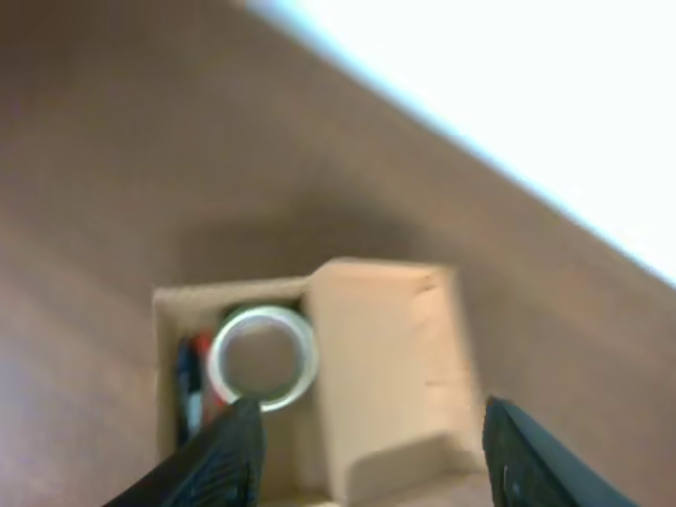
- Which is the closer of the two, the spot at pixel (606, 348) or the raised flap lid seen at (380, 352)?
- The raised flap lid seen at (380, 352).
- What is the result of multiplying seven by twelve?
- Eighty-four.
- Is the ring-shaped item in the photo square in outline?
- No, it is round.
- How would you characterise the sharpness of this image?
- The image is noticeably blurry, with soft edges throughout.
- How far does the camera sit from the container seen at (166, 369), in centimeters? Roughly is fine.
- Roughly 45 cm.
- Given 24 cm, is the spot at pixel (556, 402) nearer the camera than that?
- Nope.
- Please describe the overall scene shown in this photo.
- An open tan cardboard box rests on a brown surface, with a round, ring-shaped item and some slender dark and red objects inside it. Two dark gripper fingers appear at the lower edge of the view. A bright white area fills the upper right corner.
